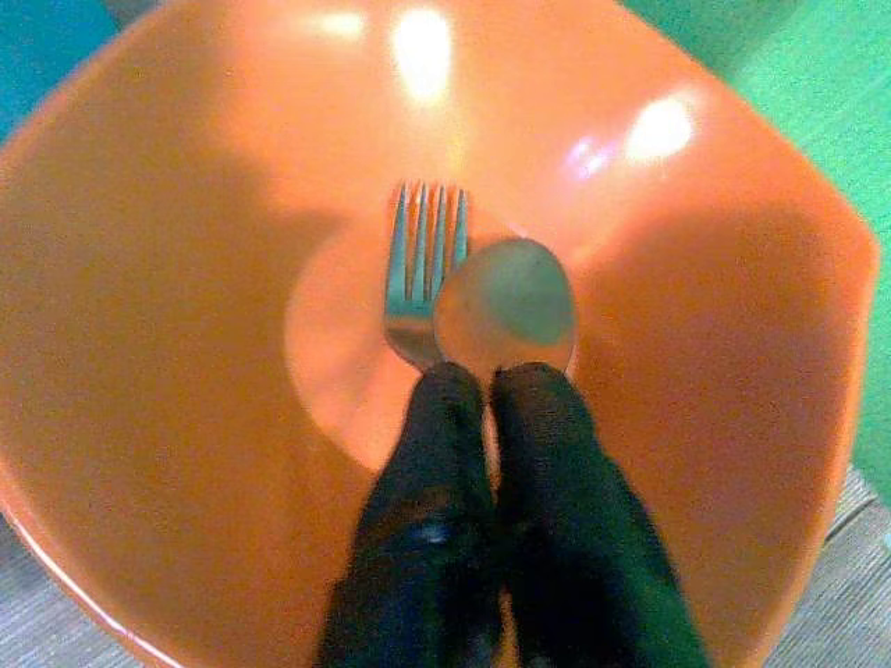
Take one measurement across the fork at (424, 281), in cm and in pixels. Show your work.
True size ~ 5.0 cm
Edge pixels: (413, 365), (436, 193)
Size in pixels = sqrt((436 - 413)**2 + (365 - 193)**2) = 174 px
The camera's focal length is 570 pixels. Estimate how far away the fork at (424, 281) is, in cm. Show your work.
Distance = focal length * true size / size in pixels = 570 * 5.0 / 174 = 16.4 cm
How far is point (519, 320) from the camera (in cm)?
15.6
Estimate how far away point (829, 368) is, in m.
0.129
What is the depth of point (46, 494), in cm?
10.0
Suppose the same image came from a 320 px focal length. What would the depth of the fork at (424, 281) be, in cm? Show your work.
Distance = focal length * true size / size in pixels = 320 * 5.0 / 174 = 9.2 cm
